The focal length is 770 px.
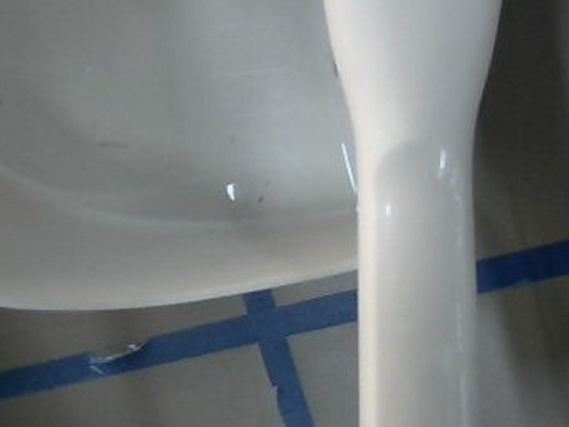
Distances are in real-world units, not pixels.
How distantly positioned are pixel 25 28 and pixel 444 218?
157 millimetres

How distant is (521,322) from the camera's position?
213mm

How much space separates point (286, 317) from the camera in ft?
0.78

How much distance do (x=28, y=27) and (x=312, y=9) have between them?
0.295 ft

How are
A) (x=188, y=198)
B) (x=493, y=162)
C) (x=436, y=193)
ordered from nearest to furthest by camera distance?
(x=436, y=193) < (x=493, y=162) < (x=188, y=198)

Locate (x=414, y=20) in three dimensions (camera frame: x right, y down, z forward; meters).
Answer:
(0.025, -0.037, 0.146)

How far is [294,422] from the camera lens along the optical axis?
9.56 inches

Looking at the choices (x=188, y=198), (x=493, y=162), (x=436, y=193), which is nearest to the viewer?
(x=436, y=193)

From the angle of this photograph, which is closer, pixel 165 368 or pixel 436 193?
pixel 436 193

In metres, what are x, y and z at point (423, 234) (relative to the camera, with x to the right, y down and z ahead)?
(0.026, 0.004, 0.142)

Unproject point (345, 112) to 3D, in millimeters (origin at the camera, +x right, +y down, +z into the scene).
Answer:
(17, -28, 214)

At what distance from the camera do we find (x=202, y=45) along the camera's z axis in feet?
0.73

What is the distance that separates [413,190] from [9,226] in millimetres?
141

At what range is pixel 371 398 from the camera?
143mm

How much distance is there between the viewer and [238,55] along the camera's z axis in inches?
8.70

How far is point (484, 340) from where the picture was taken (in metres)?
0.22

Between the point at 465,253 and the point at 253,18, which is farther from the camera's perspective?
the point at 253,18

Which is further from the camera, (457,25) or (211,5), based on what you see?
(211,5)

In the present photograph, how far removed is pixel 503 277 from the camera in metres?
0.21

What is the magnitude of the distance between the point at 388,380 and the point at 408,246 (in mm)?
25

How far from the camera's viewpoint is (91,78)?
0.781ft

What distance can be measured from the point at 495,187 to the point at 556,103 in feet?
0.09
